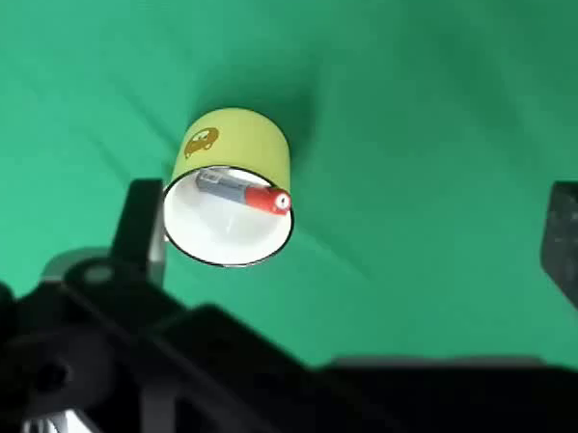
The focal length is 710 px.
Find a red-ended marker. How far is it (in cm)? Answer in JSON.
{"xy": [220, 184], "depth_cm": 51.3}
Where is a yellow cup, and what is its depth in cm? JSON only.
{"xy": [220, 230], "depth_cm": 51.8}
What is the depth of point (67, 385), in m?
0.116
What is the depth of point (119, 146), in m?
0.582
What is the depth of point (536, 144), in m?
0.540
